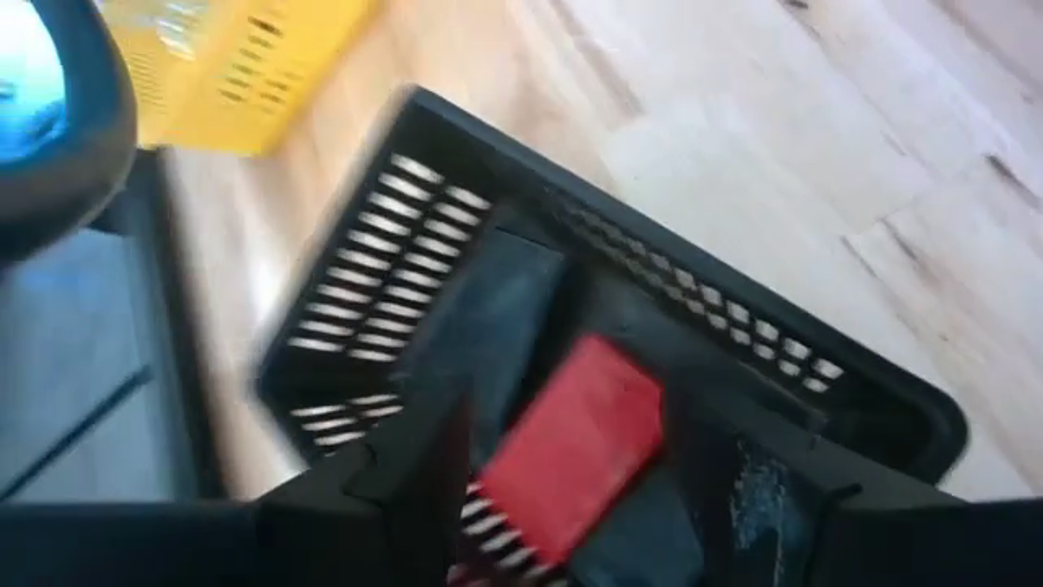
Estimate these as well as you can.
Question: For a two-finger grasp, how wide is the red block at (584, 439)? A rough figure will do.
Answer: Something like 0.04 m.

